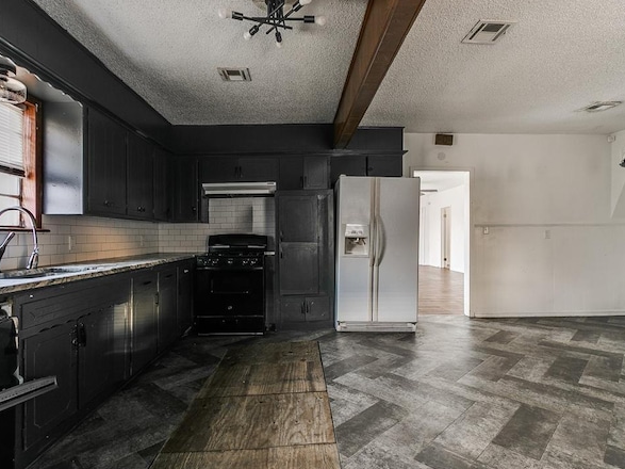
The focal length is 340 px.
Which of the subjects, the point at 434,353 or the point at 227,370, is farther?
the point at 434,353

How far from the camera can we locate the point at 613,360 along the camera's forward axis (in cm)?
327

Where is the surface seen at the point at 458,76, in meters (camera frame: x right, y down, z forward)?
(1.37, -1.49, 3.12)

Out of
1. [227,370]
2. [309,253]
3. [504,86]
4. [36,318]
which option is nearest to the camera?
[227,370]

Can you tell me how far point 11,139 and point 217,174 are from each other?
224 centimetres

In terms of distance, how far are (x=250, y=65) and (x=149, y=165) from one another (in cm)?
177

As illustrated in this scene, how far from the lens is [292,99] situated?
144 inches

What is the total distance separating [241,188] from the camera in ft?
14.3

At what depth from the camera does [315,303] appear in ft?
14.1

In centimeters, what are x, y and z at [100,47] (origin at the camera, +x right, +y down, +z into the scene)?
(-165, -146, 262)

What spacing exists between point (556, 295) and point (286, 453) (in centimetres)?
560

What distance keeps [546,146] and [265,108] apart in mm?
4201

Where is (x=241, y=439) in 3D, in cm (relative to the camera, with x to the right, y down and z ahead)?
(-19, 54, 90)

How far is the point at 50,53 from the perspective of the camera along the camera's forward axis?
2.27 metres

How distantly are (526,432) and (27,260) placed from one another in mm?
3659

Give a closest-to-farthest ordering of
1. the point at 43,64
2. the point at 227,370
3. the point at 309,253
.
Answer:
1. the point at 227,370
2. the point at 43,64
3. the point at 309,253

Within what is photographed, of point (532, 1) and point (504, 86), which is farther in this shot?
point (504, 86)

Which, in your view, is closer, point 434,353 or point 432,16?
point 432,16

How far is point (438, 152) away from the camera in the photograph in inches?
195

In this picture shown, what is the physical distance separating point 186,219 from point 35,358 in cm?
288

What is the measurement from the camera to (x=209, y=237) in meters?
4.67

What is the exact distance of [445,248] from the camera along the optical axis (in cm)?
1131

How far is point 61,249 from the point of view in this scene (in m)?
2.91
